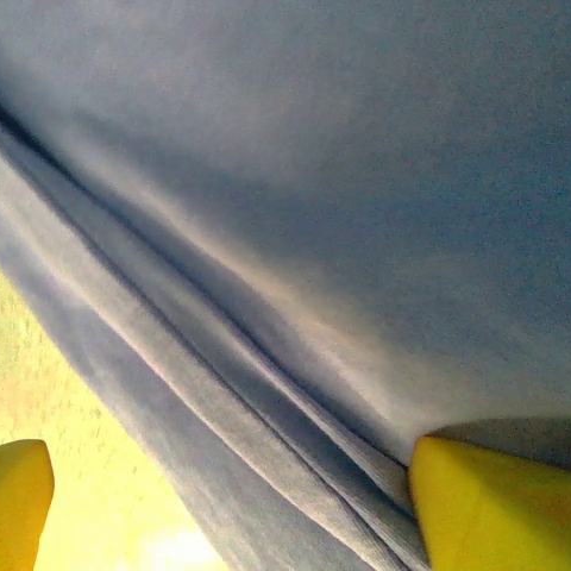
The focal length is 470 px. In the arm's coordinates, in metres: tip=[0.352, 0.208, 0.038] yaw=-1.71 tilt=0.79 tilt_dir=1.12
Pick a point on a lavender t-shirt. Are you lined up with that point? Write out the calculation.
Lavender t-shirt: at (318, 214)
Going straight down, the gripper lands at: (306, 415)
Gap right in the image ≈ 0.001 m
Gap up in the image ≈ 0.048 m
Image right, in the arm's axes = (cos(yaw), sin(yaw)) = (cos(-1.71), sin(-1.71)) = (-0.139, -0.990)
Image up, in the arm's axes = (-sin(yaw), cos(yaw)) = (0.990, -0.139)
Move = gap right × image right + gap up × image up = 0.001 × (-0.139, -0.990) + 0.048 × (0.990, -0.139) = (0.047, -0.008) m
Target = tip + move = (0.352, 0.208) + (0.047, -0.008) = (0.399, 0.200) m
Distance to move = √(0.047² + (-0.008)²) = 0.048 m
Lined up (within 0.02 m)? 0.048 ≥ 0.02, so no
